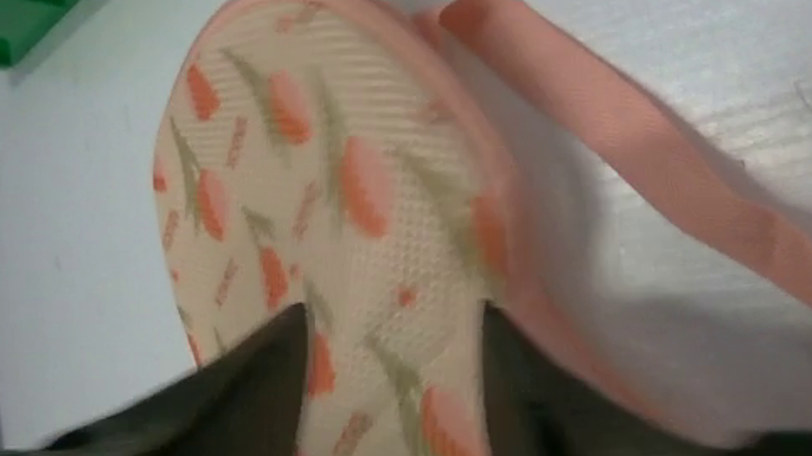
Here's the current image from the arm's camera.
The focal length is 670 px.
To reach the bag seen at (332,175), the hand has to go left.
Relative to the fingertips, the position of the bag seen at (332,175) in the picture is higher.
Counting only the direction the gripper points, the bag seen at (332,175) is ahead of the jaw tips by 67mm.
